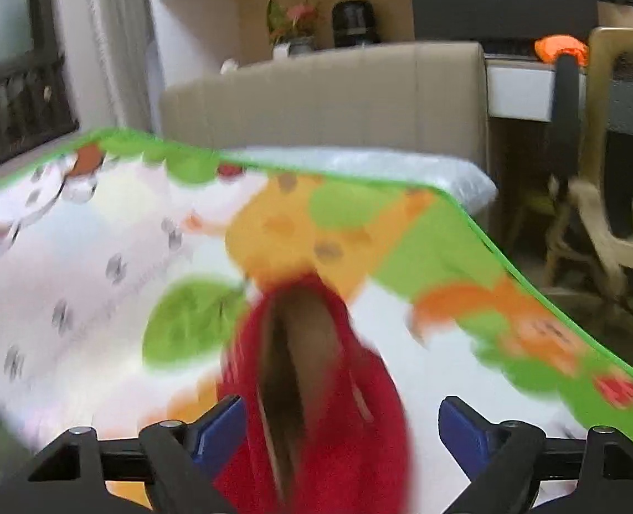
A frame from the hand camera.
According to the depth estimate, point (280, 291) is 26.1 centimetres from the camera.
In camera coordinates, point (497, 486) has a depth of 6.1 centimetres.
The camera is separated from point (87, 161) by 58.0 centimetres.
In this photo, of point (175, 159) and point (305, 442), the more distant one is point (175, 159).
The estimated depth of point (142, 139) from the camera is 64.5 centimetres.
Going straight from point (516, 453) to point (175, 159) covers 66.5 centimetres.
